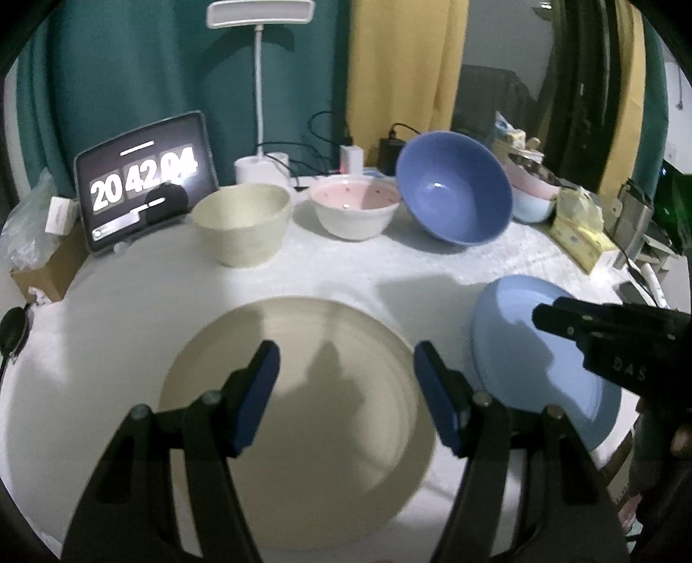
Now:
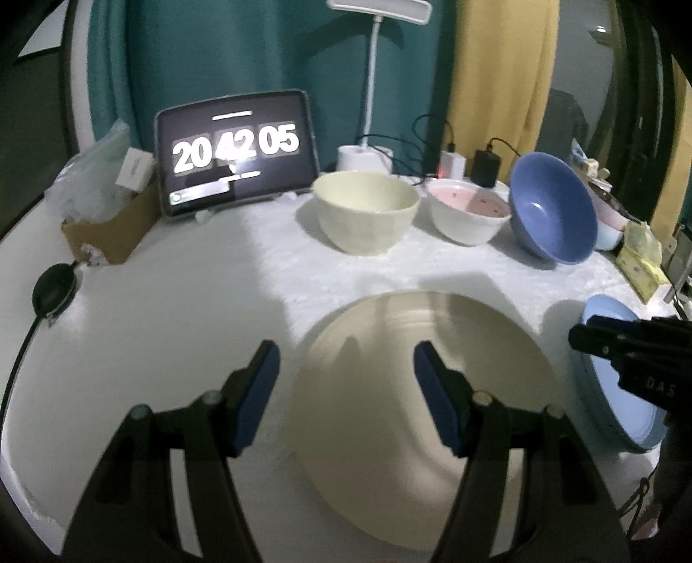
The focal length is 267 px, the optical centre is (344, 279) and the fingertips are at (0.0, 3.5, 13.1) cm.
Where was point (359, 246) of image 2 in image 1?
[237, 259]
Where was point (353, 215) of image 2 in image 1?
[224, 232]
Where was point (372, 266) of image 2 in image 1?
[251, 276]
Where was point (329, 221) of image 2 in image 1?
[206, 239]
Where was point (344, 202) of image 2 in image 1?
[217, 220]
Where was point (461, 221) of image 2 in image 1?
[341, 218]
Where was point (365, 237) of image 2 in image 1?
[236, 251]
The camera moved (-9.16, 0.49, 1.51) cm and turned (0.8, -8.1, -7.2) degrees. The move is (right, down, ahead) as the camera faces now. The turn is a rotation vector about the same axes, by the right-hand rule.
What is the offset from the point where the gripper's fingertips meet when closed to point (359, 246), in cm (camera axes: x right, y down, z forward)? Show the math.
In image 1: (237, 259)
Lens distortion: too large to triangulate
Estimated depth ~ 27.8 cm
Right of the camera = (x - centre x) * depth / focal length = (359 - 344) * 27.8 / 267 = 1.6 cm
Down from the camera = (y - centre y) * depth / focal length = (246 - 279) * 27.8 / 267 = -3.4 cm
From the fingertips = (right, down, depth) - fingertips = (1.6, -3.4, 27.8) - (0.0, 3.5, 13.1) = (1.6, -6.9, 14.7) cm
Is that point where the fingertips would close? no
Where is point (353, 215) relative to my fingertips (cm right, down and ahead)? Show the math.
In image 1: (224, 232)
Lens distortion: too large to triangulate
Estimated depth ~ 24.2 cm
Right of the camera ~ 0.8 cm
Down from the camera ~ -6.0 cm
From the fingertips = (right, down, depth) - fingertips = (0.8, -6.0, 24.2) - (0.0, 3.5, 13.1) = (0.8, -9.5, 11.1) cm
Is that point where the fingertips would close? no
